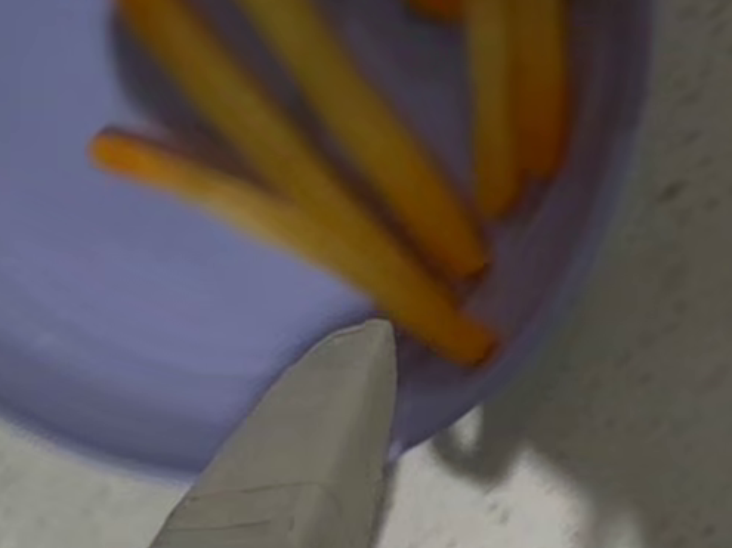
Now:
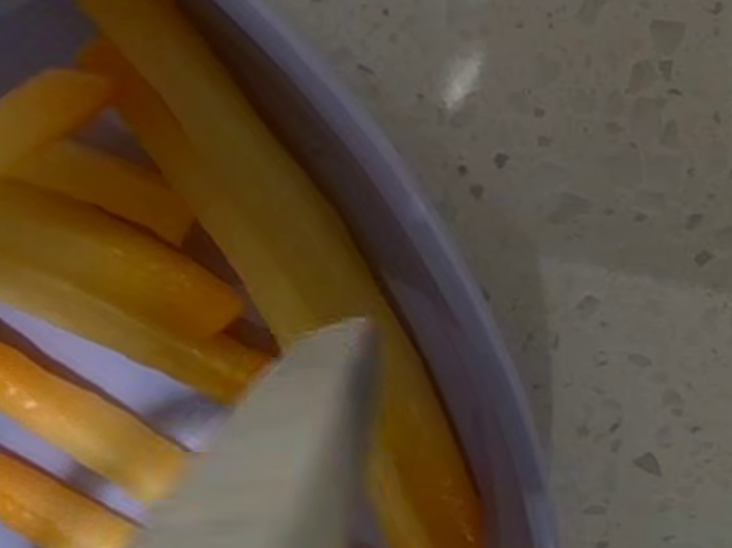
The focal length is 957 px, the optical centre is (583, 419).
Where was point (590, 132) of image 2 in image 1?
out of view
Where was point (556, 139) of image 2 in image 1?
out of view
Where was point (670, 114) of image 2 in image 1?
out of view
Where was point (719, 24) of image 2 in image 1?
out of view
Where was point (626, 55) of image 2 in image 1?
out of view
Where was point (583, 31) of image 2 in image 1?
out of view
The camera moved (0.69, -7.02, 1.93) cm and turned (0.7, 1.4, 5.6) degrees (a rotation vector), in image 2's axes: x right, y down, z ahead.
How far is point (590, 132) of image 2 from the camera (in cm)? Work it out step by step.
Match in image 1: out of view, so can't triangulate
Depth ≈ 12.7 cm
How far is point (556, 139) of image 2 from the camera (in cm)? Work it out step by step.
Match in image 1: out of view, so can't triangulate
Depth ≈ 12.8 cm
